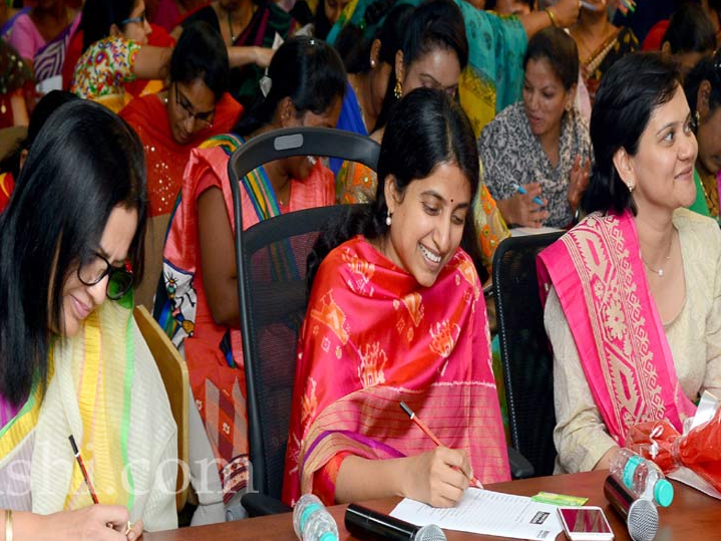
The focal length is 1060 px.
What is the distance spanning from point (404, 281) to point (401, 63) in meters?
1.35

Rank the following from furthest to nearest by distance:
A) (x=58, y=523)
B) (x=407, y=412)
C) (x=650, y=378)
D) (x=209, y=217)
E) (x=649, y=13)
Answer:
(x=649, y=13)
(x=209, y=217)
(x=650, y=378)
(x=407, y=412)
(x=58, y=523)

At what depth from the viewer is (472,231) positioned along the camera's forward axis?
7.86ft

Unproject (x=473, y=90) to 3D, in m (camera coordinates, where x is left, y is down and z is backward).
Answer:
(-0.44, -0.69, -4.09)

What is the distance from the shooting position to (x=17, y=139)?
331 centimetres

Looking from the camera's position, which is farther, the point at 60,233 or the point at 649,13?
the point at 649,13

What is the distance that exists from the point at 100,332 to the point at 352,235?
0.60m

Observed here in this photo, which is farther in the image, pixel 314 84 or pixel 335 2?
pixel 335 2

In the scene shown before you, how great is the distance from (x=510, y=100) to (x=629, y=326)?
2.09 m

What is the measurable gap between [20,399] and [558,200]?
7.82 ft

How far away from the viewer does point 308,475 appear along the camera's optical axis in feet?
6.19

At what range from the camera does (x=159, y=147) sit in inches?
140

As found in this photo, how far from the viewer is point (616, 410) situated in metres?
2.25

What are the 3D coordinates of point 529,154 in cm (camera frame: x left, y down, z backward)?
(-59, -40, -368)

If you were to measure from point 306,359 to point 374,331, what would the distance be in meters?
0.16

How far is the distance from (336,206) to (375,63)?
152cm

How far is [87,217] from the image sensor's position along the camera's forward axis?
1597mm

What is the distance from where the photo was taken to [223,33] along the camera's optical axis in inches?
190

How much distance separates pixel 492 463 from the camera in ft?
7.05

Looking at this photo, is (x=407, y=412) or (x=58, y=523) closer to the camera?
(x=58, y=523)

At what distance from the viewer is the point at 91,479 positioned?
1.77 metres

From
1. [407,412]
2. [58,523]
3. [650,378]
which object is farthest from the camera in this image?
[650,378]

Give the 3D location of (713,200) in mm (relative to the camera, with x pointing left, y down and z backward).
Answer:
(-1147, -228, -3454)
